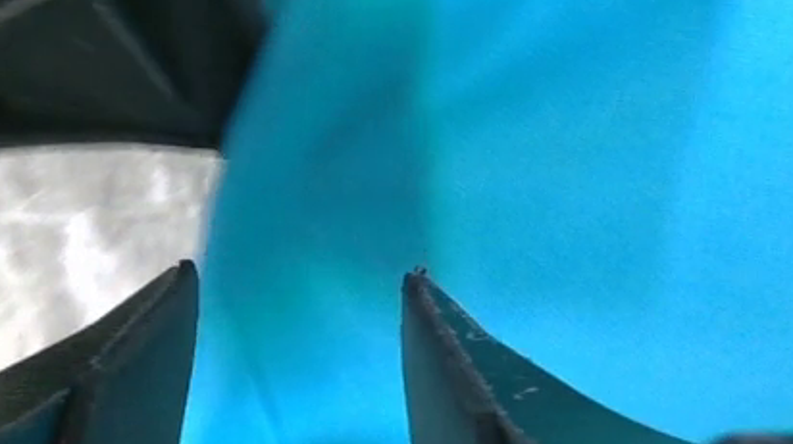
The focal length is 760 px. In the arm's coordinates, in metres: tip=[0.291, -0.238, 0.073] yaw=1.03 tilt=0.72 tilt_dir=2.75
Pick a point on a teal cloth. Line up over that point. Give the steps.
Teal cloth: at (603, 64)
Going straight down, the gripper lands at: (333, 235)
Offset right in the picture ≈ 0.068 m
Offset up in the picture ≈ 0.044 m
Picture right, in the arm's axes = (cos(yaw), sin(yaw)) = (cos(1.03), sin(1.03)) = (0.515, 0.857)
Picture up, in the arm's axes = (-sin(yaw), cos(yaw)) = (-0.857, 0.515)
Move = offset right × picture right + offset up × picture up = 0.068 × (0.515, 0.857) + 0.044 × (-0.857, 0.515) = (-0.003, 0.081) m
Goal = tip + move = (0.291, -0.238) + (-0.003, 0.081) = (0.288, -0.157) m
Length of the move = √((-0.003)² + 0.081²) = 0.081 m
Lined up to begin with (within 0.02 m)? 0.081 ≥ 0.02, so no
